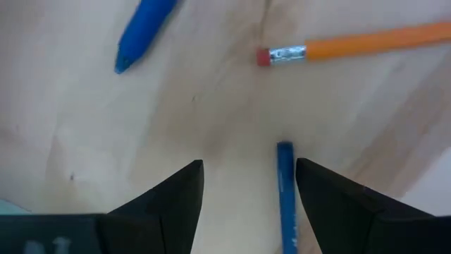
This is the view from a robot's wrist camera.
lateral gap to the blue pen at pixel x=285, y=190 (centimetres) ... 2 right
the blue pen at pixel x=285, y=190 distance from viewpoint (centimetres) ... 12
